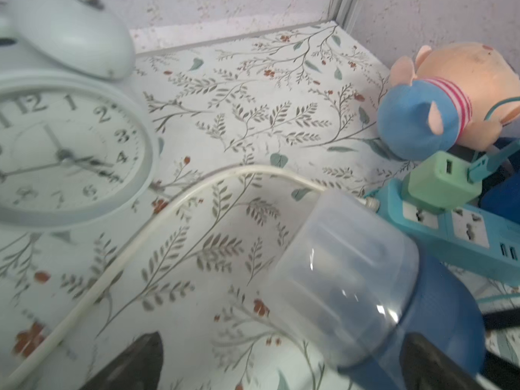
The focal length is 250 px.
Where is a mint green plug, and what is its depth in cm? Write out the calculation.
Location: (438, 189)
Edges: (423, 161), (453, 208)
Apparent size = sqrt((453 - 423)**2 + (208 - 161)**2) = 56 px
Real size ~ 4.3 cm
Depth = focal length * real size / apparent size = 250 * 4.3 / 56 = 19.2 cm
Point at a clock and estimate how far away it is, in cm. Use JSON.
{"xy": [49, 152], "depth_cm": 12.9}
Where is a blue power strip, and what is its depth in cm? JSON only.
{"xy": [468, 236], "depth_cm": 22.2}
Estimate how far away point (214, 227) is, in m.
0.207
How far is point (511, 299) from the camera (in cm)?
22.6
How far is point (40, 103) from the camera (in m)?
0.111
